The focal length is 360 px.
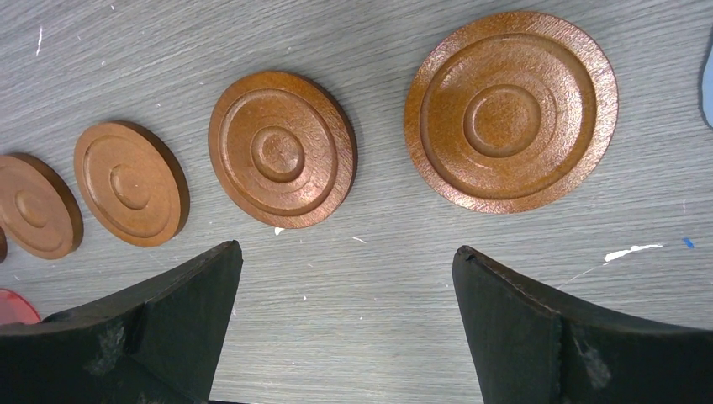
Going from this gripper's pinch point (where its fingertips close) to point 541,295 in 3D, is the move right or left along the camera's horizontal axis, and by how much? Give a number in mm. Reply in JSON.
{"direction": "right", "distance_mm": 50}

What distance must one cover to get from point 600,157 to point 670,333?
17.4 cm

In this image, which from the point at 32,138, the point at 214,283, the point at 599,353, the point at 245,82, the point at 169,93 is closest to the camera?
the point at 599,353

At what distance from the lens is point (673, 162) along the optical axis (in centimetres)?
19.3

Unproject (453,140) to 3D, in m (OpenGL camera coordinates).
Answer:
(0.060, 0.039, -0.213)

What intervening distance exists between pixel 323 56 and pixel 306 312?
202 millimetres

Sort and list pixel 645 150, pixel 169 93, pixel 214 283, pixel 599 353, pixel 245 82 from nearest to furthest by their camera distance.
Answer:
pixel 599 353, pixel 214 283, pixel 645 150, pixel 245 82, pixel 169 93

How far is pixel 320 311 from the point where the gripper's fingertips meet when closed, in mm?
171

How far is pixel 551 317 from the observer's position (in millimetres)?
76

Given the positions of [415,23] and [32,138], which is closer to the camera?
[415,23]

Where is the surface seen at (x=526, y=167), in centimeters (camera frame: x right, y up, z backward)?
(9.9, 2.2, -20.6)

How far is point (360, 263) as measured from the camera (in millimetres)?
274

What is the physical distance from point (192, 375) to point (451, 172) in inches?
6.74

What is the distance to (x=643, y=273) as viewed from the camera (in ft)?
0.716

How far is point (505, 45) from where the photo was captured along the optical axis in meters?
0.187

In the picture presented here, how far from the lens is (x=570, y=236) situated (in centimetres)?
22.3

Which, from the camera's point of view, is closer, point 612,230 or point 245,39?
point 612,230

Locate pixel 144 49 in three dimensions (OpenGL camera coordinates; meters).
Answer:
(-0.150, 0.113, -0.260)

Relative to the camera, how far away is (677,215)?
0.201 m

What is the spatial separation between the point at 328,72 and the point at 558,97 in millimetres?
132

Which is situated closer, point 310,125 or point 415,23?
point 415,23

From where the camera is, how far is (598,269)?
0.738 feet

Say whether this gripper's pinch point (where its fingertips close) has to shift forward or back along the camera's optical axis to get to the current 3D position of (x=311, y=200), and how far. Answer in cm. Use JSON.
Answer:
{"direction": "forward", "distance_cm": 10.6}

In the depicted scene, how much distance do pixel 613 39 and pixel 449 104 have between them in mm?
84

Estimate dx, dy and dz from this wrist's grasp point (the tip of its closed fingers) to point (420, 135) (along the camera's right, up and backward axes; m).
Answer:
(0.044, 0.060, -0.067)

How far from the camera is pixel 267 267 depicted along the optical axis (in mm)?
302

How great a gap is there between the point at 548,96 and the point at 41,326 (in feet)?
0.714
